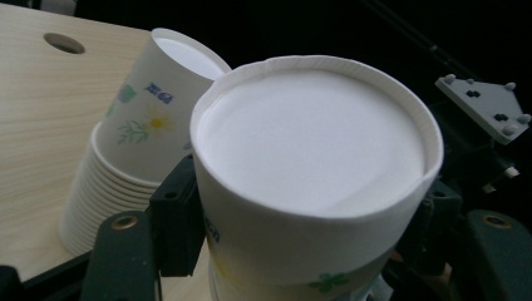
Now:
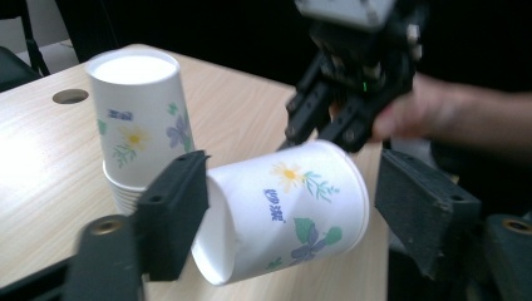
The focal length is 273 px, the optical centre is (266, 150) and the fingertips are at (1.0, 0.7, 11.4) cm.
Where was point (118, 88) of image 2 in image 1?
[178, 69]
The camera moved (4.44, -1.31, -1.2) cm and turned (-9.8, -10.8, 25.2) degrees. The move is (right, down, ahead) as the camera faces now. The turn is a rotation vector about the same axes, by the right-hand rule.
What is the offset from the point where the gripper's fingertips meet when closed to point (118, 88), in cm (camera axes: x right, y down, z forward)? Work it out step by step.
In image 1: (178, 69)
Lens distortion: small
With the camera's turn undone = (178, 69) rotated by (9.8, 10.8, -25.2) degrees = (192, 58)
Shift in x = 192 − 118 = 74 px
Pixels from centre = 192 − 266 = -74 px
Depth = (focal length × move right − pixels from centre × move ahead) ÷ shift = (273 × 4.44 − (-74) × (-1.2)) ÷ 74 = (1212.12 − 88.8) ÷ 74 = 1123.32 ÷ 74 = 15.2 cm
Right of the camera = (x − centre x) × depth ÷ focal length = (118 − 266) × 15.2 ÷ 273 = -8.2 cm
Down from the camera = (y − centre y) × depth ÷ focal length = (88 − 150) × 15.2 ÷ 273 = -3.5 cm
From the fingertips = (right, down, depth) − fingertips = (-8.2, -3.5, 15.2) − (1.0, 0.7, 11.4) = (-9.2, -4.2, 3.8) cm
Is that point where the fingertips would close? no
